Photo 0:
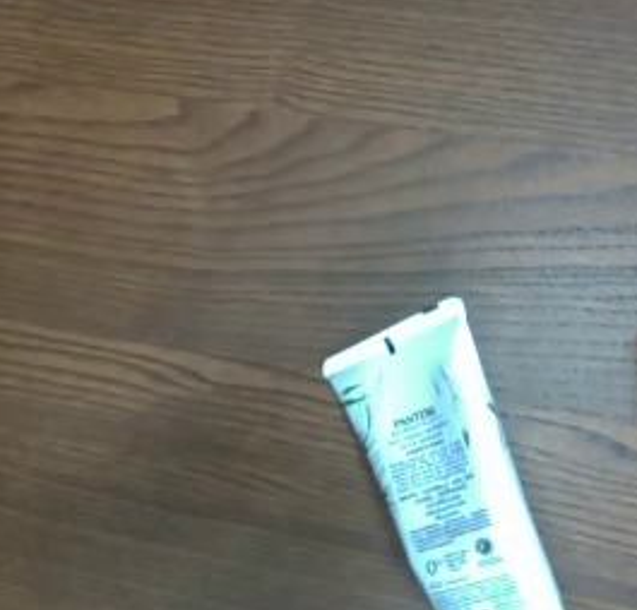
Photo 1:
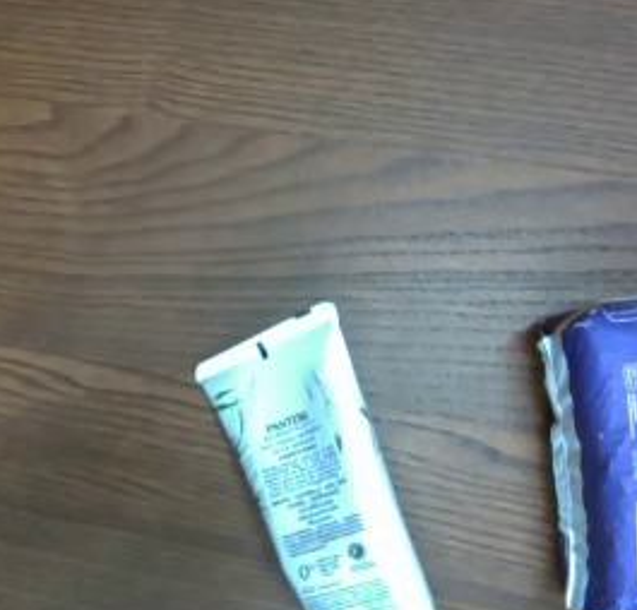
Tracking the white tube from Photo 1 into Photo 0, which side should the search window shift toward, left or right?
right
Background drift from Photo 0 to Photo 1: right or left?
left
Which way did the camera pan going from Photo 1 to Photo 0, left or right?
left
